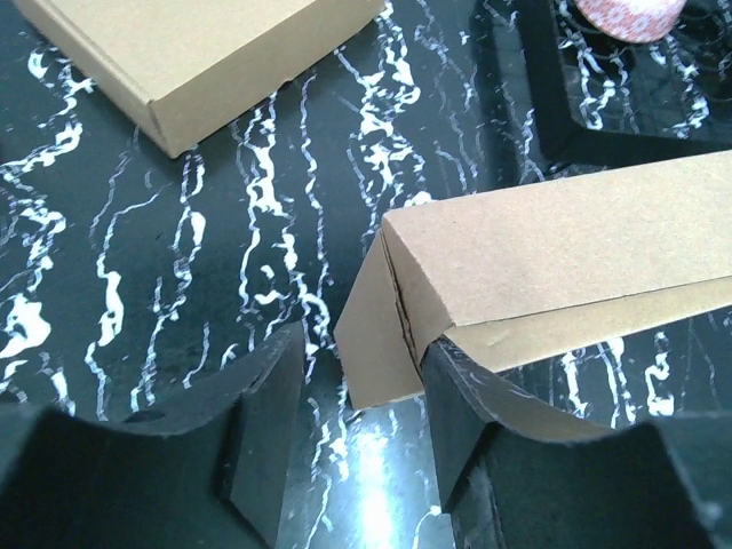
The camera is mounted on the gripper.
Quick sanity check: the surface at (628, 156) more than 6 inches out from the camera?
yep

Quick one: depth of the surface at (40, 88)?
~0.35 metres

